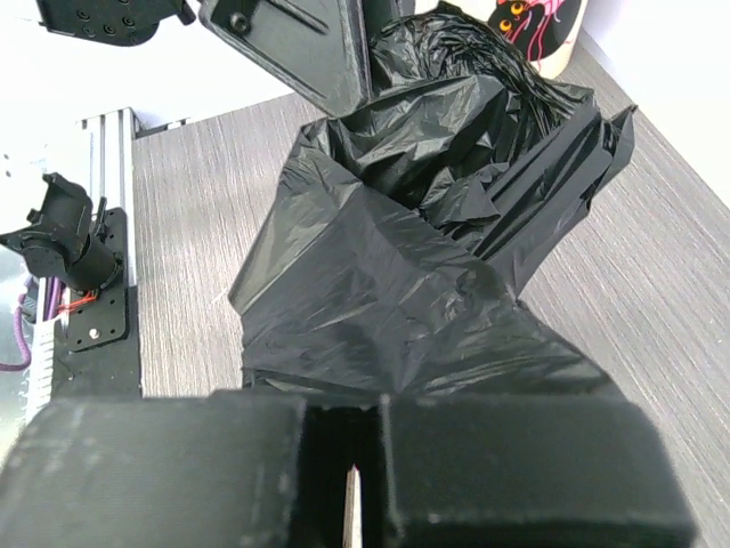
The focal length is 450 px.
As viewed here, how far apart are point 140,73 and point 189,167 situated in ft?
0.600

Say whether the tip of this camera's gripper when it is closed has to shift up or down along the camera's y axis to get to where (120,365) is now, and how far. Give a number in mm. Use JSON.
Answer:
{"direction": "down", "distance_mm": 86}

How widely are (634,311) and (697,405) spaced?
103mm

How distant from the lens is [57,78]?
648mm

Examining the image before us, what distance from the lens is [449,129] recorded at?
13.8 centimetres

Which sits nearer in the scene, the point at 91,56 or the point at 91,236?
the point at 91,236

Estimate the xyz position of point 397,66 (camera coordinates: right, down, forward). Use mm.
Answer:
(11, -72, 154)

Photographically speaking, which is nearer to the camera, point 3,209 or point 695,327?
point 3,209

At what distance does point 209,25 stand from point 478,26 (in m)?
0.112

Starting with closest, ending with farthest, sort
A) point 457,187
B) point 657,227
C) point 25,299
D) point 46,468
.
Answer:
1. point 46,468
2. point 457,187
3. point 657,227
4. point 25,299

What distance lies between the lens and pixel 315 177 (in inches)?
5.54

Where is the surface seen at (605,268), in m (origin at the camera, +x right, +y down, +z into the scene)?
(0.266, -0.005, 0.495)

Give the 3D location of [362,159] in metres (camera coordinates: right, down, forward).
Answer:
(-0.001, -0.037, 0.144)

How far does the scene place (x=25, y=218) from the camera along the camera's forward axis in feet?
1.363

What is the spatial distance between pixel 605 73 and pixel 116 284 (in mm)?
727

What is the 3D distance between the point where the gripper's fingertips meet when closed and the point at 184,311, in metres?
0.435

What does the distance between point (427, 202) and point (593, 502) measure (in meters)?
0.119

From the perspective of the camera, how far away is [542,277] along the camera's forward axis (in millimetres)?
498

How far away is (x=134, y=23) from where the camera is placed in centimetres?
25.5

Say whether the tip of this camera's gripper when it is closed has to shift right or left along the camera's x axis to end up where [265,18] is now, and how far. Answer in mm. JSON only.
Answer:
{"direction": "left", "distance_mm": 39}

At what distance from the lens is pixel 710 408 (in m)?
0.416

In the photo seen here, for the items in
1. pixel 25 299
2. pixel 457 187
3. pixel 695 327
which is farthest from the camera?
pixel 25 299

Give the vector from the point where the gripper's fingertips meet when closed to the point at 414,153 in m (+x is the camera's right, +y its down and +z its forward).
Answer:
(0.018, -0.055, -0.010)

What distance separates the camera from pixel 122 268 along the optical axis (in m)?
0.556

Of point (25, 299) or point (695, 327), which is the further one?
point (25, 299)

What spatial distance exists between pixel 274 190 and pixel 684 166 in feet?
1.719

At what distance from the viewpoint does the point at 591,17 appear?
682 mm
